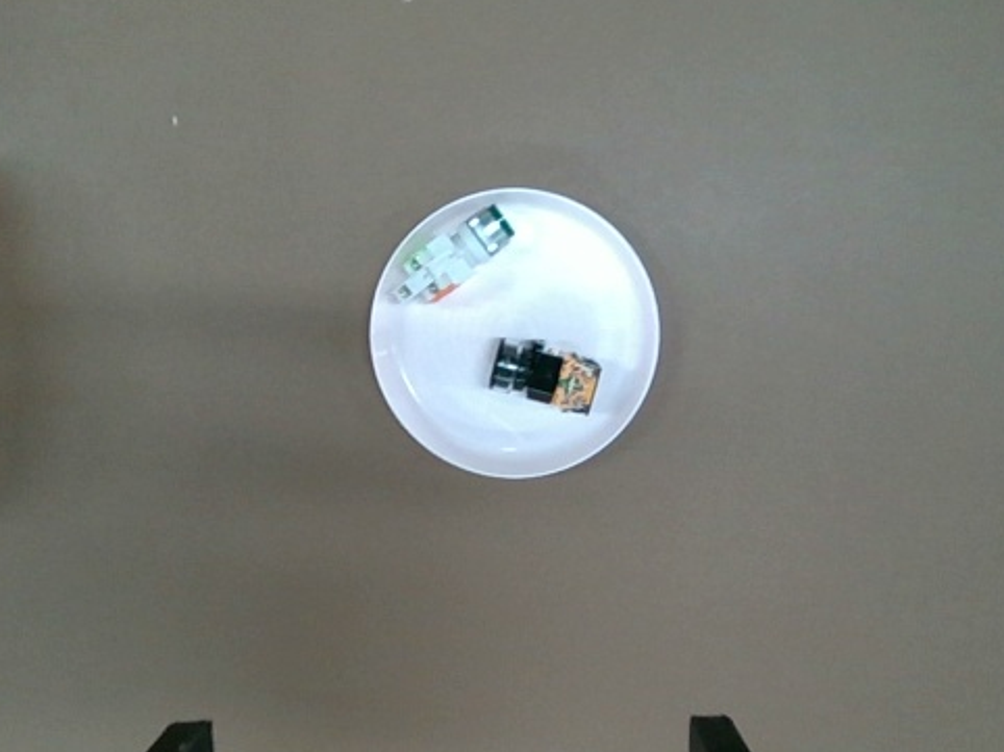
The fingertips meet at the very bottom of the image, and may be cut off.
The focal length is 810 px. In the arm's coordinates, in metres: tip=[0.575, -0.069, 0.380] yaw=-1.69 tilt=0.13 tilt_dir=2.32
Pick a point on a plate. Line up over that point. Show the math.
Plate: at (567, 286)
Where the gripper would land: (531, 408)
Offset right in the picture: about 0.024 m
Offset up in the picture: about 0.080 m
Picture right, in the arm's axes = (cos(yaw), sin(yaw)) = (cos(-1.69), sin(-1.69)) = (-0.119, -0.993)
Picture up, in the arm's axes = (-sin(yaw), cos(yaw)) = (0.993, -0.119)
Move = offset right * picture right + offset up * picture up = 0.024 * (-0.119, -0.993) + 0.080 * (0.993, -0.119) = (0.077, -0.033) m
Goal = tip + move = (0.575, -0.069) + (0.077, -0.033) = (0.652, -0.102) m
Length of the move = sqrt(0.077^2 + (-0.033)^2) = 0.084 m
Lined up already (within 0.02 m)? 0.084 >= 0.02, so no
